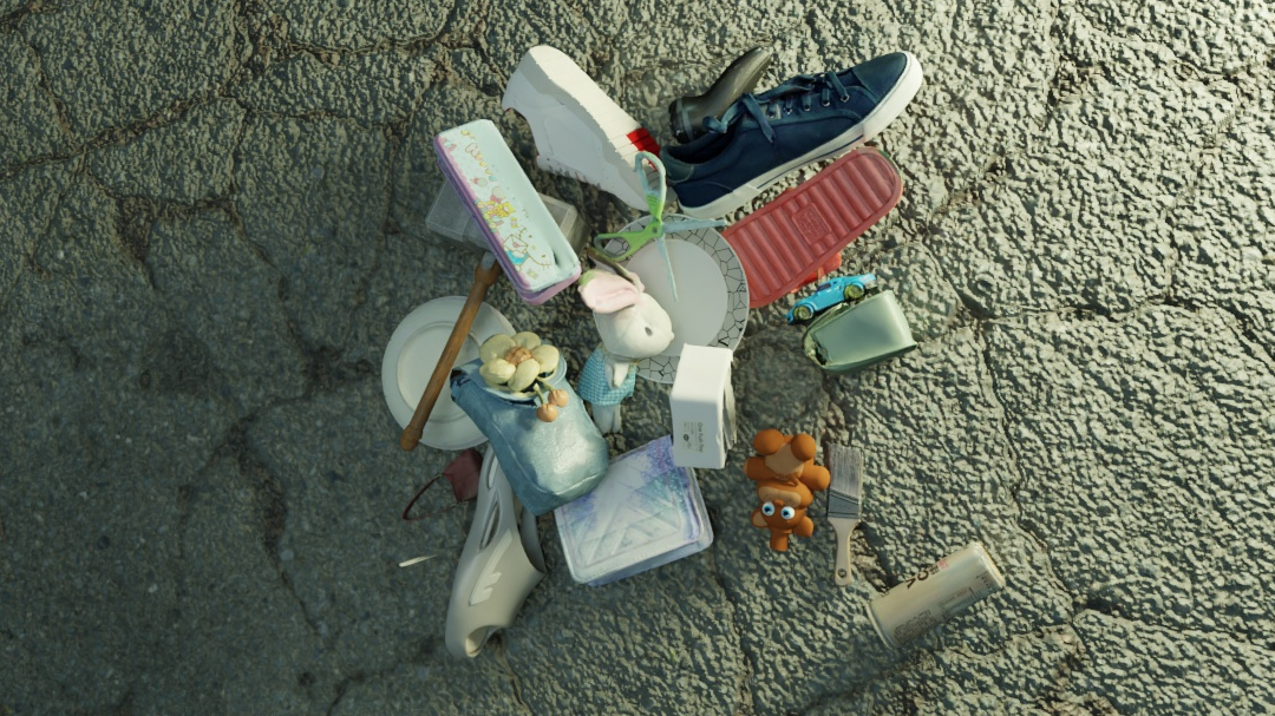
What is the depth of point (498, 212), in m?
1.131
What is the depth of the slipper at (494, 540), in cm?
119.6
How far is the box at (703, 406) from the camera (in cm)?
114.5
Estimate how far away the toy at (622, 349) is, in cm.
117.5
